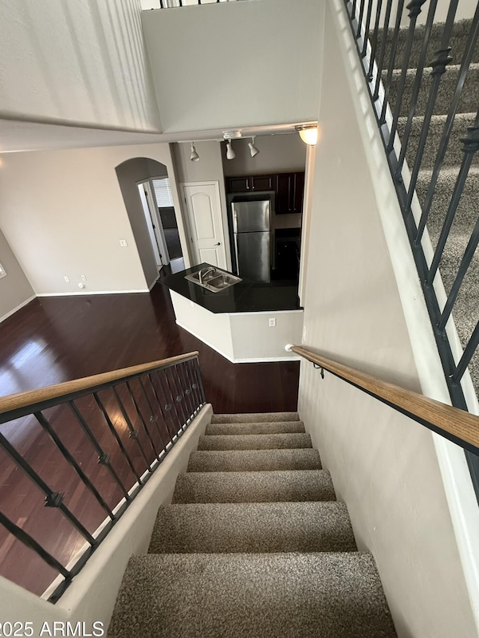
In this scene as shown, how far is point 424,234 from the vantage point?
34.0 inches

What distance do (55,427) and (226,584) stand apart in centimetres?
305

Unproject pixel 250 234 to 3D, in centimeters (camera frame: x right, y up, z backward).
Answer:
(22, 162, -568)

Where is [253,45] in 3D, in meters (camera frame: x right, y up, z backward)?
(0.08, 1.67, -1.81)

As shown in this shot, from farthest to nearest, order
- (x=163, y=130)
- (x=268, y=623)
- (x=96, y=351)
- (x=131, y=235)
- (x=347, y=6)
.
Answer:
(x=131, y=235) > (x=96, y=351) > (x=163, y=130) > (x=347, y=6) > (x=268, y=623)

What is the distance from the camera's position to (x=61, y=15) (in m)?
1.08

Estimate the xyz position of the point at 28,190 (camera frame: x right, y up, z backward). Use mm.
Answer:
(-3822, 2331, -5420)

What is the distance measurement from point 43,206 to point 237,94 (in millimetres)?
5148

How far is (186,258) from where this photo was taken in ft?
19.2

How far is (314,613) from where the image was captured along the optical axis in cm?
90

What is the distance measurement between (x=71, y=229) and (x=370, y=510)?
251 inches

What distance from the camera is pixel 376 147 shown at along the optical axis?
104 centimetres

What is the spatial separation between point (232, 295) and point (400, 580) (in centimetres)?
347

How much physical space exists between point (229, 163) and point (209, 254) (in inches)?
68.0

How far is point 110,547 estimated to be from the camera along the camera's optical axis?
3.34ft

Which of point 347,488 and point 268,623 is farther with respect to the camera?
point 347,488

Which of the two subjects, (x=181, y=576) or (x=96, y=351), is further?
(x=96, y=351)

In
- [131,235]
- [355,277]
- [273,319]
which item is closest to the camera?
[355,277]

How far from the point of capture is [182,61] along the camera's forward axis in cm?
186

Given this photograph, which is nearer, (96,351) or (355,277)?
(355,277)

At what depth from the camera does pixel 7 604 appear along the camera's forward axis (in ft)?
2.05

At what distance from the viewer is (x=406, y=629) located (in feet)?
2.64

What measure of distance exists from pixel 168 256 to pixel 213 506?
22.3ft
